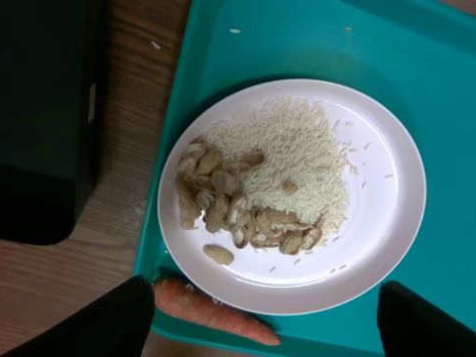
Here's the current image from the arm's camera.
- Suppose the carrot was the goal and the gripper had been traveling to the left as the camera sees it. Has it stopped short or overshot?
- stopped short
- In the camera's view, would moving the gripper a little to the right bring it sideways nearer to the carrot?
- no
